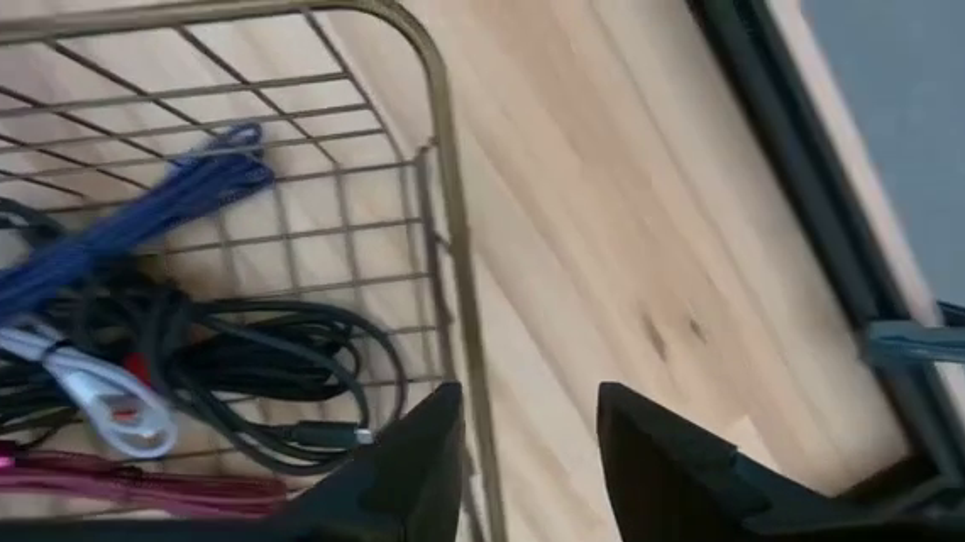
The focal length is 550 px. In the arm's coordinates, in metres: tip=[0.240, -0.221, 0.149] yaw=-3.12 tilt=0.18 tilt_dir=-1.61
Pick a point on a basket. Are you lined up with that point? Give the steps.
Basket: pixel (303, 236)
Spot straight below the gripper: (503, 289)
Error right in the picture ≈ -0.092 m
Error up in the picture ≈ 0.025 m
Picture right, in the arm's axes = (cos(yaw), sin(yaw)) = (cos(-3.12), sin(-3.12)) = (-1.000, -0.022)
Picture up, in the arm's axes = (-sin(yaw), cos(yaw)) = (0.022, -1.000)
Move = error right * picture right + error up * picture up = -0.092 * (-1.000, -0.022) + 0.025 * (0.022, -1.000) = (0.093, -0.023) m
Goal = tip + move = (0.240, -0.221) + (0.093, -0.023) = (0.333, -0.244) m
Length of the move = sqrt(0.093^2 + (-0.023)^2) = 0.096 m
Lined up (within 0.02 m)? 0.096 >= 0.02, so no
